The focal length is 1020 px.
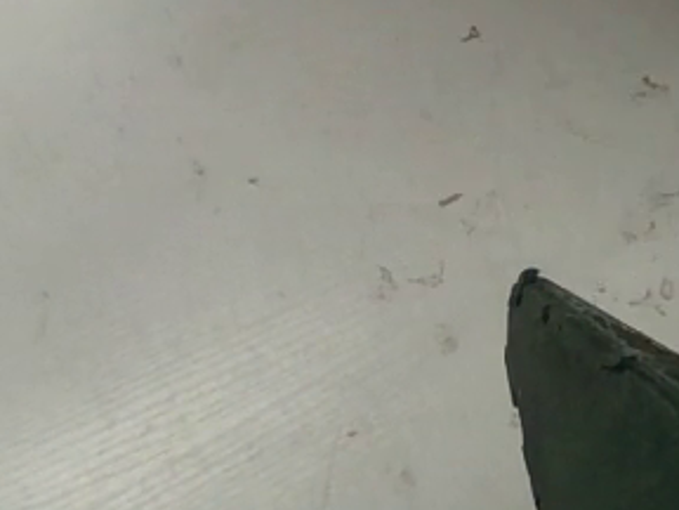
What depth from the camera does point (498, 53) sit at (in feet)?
1.764

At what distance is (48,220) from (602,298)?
272 mm

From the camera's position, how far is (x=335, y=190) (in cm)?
50.9

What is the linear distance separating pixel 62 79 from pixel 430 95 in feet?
0.621

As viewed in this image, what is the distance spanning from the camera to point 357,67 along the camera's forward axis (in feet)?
1.729

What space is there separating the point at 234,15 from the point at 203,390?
0.195 metres

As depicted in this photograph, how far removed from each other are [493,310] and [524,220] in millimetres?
49

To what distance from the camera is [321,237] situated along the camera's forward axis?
502 millimetres

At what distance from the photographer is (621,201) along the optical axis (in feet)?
1.719

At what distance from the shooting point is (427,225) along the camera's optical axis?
510 mm

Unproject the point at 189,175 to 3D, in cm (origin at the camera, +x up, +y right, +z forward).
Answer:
(4.0, -7.5, 50.3)

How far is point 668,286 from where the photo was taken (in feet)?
1.692

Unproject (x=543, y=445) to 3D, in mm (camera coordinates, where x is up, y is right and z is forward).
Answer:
(-24, 25, 135)

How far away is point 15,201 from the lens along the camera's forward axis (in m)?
0.490

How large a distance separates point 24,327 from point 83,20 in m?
0.163

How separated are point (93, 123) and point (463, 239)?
193 millimetres

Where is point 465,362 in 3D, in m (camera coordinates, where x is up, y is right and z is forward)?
(-0.050, 0.058, 0.495)

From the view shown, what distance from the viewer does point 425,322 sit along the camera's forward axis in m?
0.498
